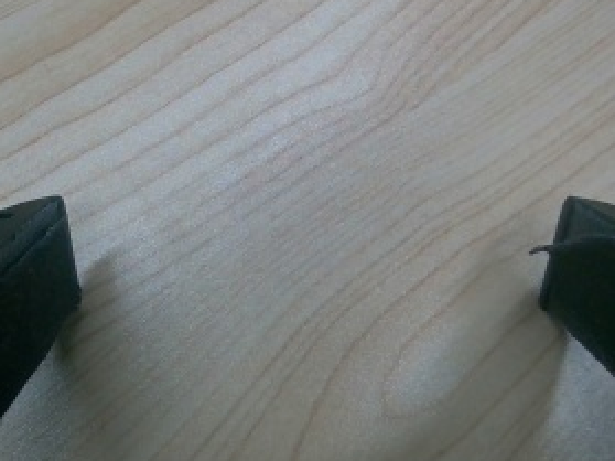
Guess how far point column 124, row 25 is from the lens. Use cm. Answer in a sentence. The picture puts point column 124, row 25 at a depth of 11.9 cm.
Range to point column 278, row 276, in cm? Answer in a sentence. From the lens, point column 278, row 276 is about 9.8 cm away.
how far away is point column 111, row 320 from the camera in this shot
Use cm. Answer in a sentence. In camera coordinates, point column 111, row 320 has a depth of 9.2 cm.
I need to know: is point column 300, row 173 over 20 cm from the camera? Nope.
